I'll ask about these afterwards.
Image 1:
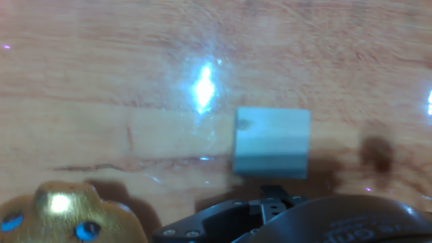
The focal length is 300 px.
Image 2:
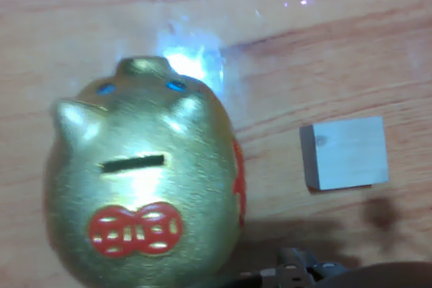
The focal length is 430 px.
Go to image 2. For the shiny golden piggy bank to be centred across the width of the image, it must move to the right.
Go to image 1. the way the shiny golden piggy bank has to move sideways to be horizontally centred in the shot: right.
